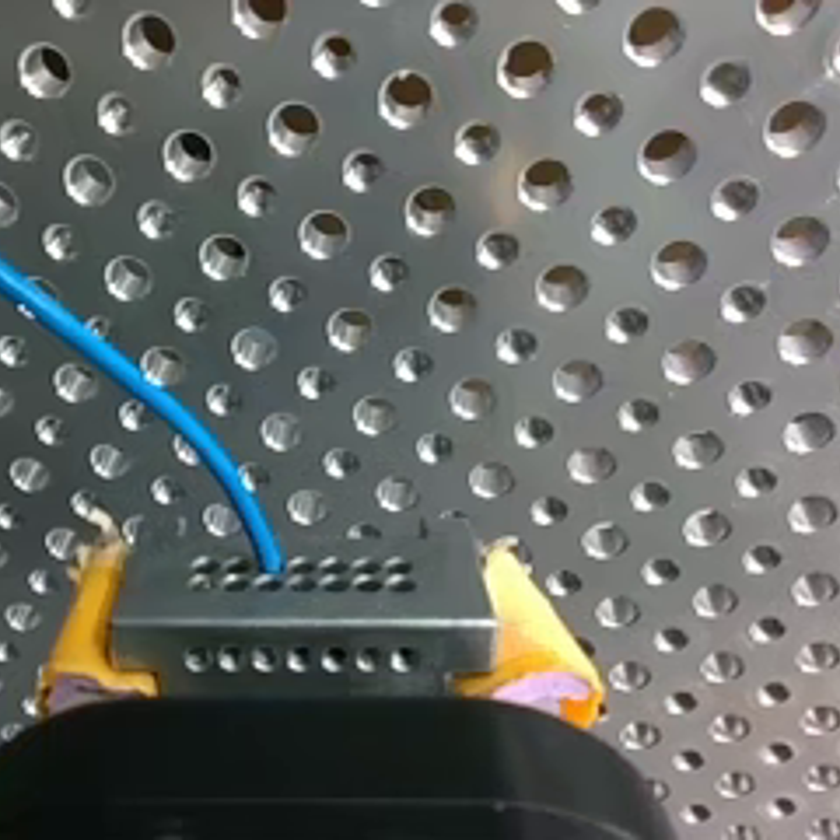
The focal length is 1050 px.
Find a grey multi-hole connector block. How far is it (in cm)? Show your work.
Location: (369, 621)
Endpoints: (112, 626), (486, 608)
Size in the image = √((486 − 112)² + (626 − 608)²) = 374 px
True size ≈ 4.0 cm
Distance from the camera = focal length × true size / size in the image = 1050 × 4.0 / 374 = 11.2 cm
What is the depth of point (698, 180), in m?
0.18
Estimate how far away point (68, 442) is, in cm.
23.0
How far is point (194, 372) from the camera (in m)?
0.22
